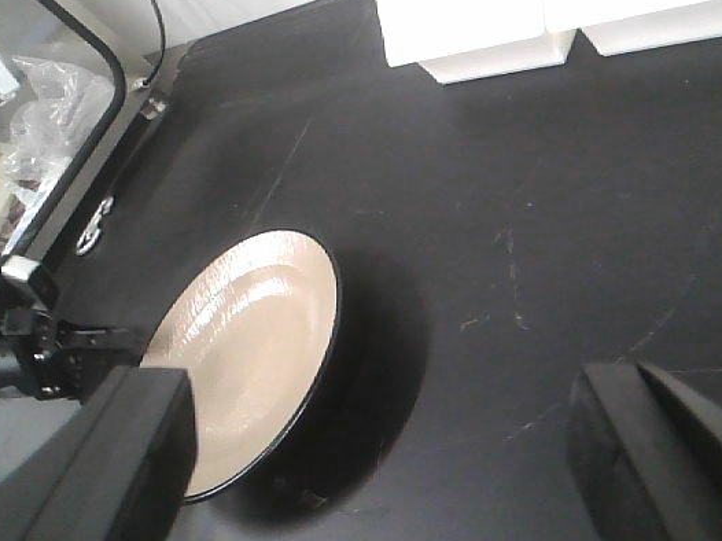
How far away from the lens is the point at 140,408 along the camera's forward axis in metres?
0.103

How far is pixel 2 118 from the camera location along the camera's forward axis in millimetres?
890

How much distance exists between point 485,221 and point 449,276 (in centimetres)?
4.9

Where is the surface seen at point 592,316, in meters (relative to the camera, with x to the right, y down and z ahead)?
(0.136, 0.027, 0.400)

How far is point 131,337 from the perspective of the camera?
61.3cm

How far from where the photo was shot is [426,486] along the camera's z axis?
1.337ft

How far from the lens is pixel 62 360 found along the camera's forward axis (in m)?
0.544

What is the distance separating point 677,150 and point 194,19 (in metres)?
0.865

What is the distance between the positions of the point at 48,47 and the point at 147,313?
437mm

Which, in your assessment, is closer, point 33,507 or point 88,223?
point 33,507

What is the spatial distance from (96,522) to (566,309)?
1.204 feet

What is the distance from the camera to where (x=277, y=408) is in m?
0.478

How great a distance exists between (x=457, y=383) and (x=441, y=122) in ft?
0.850

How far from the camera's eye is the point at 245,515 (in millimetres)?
483

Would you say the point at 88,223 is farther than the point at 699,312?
Yes

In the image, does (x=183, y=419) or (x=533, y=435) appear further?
(x=533, y=435)

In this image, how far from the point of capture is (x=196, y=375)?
552 mm

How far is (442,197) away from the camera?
0.538 m

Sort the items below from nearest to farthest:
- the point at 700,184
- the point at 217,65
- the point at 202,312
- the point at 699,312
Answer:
the point at 699,312
the point at 700,184
the point at 202,312
the point at 217,65

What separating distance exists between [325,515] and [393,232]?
0.721ft

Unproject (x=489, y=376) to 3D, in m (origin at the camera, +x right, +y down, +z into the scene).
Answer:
(0.079, 0.066, 0.422)

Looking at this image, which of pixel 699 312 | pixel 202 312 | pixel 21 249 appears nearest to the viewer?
pixel 699 312

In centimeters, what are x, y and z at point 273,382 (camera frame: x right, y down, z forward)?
(-6.2, 8.0, 49.7)
